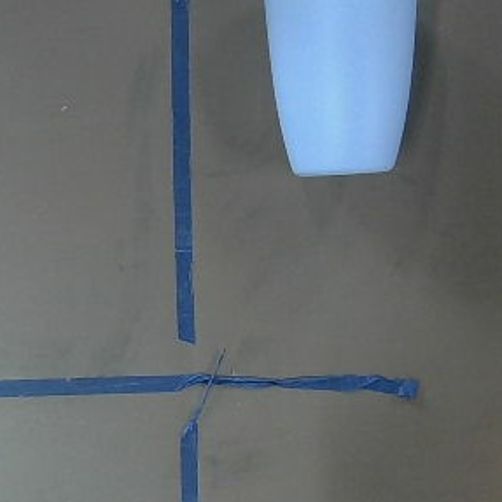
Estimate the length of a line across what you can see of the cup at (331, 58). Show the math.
Actual size ≈ 7.2 cm
Edge pixels: (270, 58), (413, 58)
Size in pixels = 413 - 270 = 143 px
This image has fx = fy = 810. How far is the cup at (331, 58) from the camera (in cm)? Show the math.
Distance = focal length * actual size / size in pixels = 810 * 7.2 / 143 = 40.8 cm
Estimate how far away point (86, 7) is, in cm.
45.3
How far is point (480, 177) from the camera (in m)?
0.47
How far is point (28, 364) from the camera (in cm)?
47.4
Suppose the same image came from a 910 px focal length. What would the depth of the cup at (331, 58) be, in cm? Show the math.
Distance = focal length * actual size / size in pixels = 910 * 7.2 / 143 = 45.8 cm
